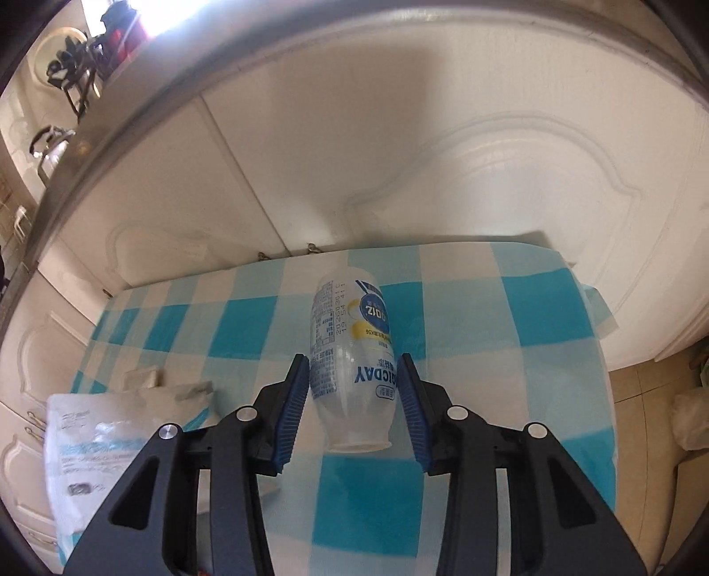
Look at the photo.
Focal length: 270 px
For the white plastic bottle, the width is 3.7 cm.
